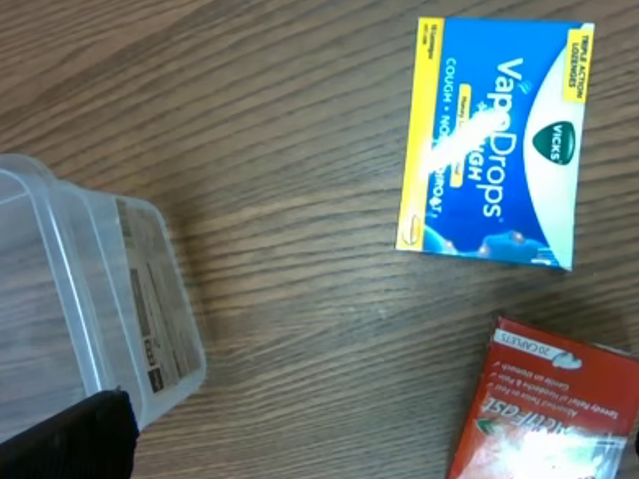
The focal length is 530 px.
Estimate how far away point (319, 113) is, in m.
0.286
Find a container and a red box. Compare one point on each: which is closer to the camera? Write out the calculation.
Container: pixel (26, 309), depth ≈ 31.2 cm
Red box: pixel (559, 393), depth ≈ 23.4 cm
Comparison: 23.4 < 31.2
Closer: red box
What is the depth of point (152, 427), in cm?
29.9
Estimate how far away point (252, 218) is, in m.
0.291
